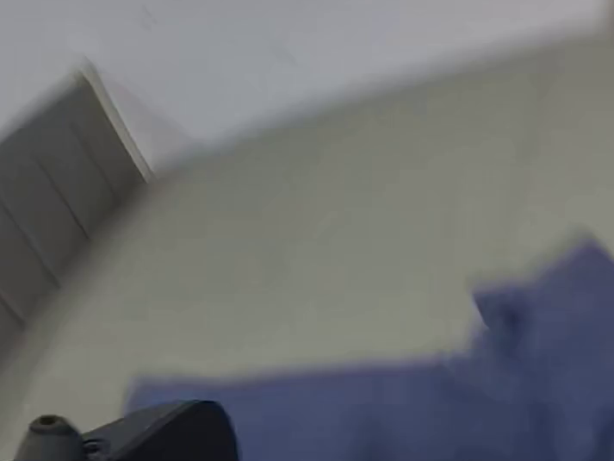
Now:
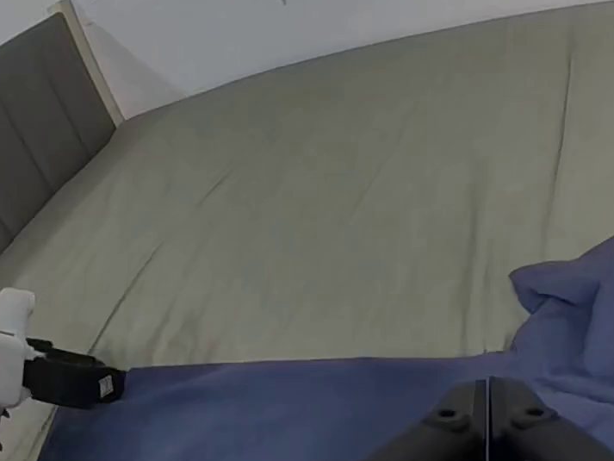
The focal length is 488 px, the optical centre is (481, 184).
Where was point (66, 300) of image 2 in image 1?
[107, 331]
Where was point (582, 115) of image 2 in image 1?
[541, 143]
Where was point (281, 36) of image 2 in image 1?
[284, 84]
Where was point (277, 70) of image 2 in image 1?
[283, 114]
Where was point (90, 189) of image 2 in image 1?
[125, 235]
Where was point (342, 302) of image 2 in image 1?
[342, 317]
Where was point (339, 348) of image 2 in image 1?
[340, 352]
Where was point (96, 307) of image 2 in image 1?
[143, 337]
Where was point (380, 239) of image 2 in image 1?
[371, 265]
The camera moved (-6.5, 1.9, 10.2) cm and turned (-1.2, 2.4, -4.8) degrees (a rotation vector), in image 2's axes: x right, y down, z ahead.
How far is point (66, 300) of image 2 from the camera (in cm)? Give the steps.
In image 1: (107, 331)
Lens distortion: too large to triangulate
Depth ~ 48.7 cm
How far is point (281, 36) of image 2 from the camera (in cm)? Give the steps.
In image 1: (284, 84)
Lens distortion: too large to triangulate
Depth ~ 104.9 cm
